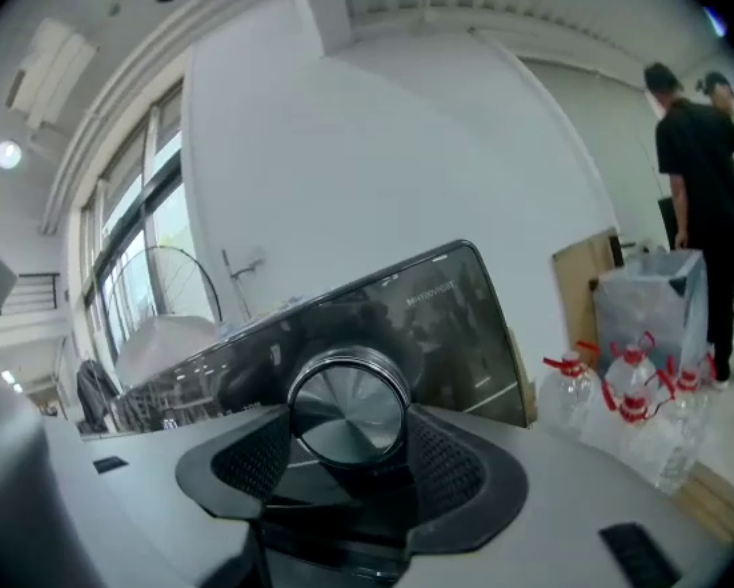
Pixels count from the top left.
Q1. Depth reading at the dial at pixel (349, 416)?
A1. Roughly 84 millimeters from the viewpoint.

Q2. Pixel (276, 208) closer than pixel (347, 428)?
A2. nope

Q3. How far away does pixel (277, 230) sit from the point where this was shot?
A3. Somewhere near 867 millimeters.

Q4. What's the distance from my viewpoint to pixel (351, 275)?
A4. Estimated at 860 millimeters.

